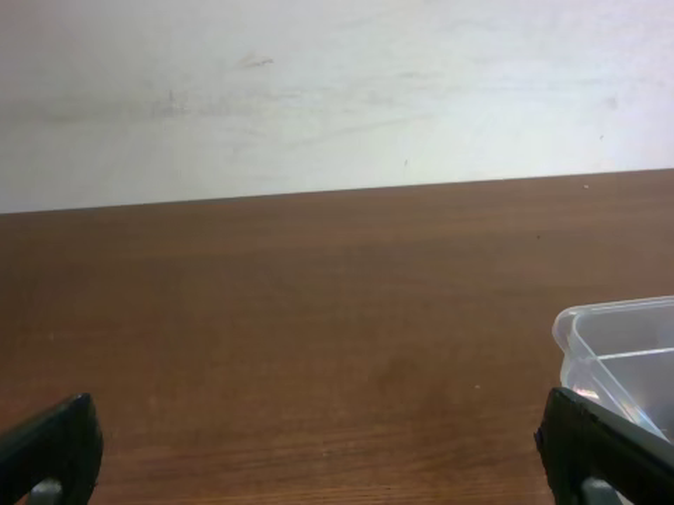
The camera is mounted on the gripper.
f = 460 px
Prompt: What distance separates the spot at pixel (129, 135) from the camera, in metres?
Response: It's 0.580 m away.

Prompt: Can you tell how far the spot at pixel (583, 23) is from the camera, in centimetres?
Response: The camera is 55.3 cm from the spot at pixel (583, 23).

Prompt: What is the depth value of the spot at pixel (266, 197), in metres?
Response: The spot at pixel (266, 197) sits about 0.624 m away.

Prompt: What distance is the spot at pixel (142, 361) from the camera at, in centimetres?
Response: Close to 35.4 cm.

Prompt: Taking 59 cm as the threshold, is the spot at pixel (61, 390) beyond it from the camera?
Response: no

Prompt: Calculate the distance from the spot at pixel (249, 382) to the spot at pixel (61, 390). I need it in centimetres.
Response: Looks like 14.1 cm.

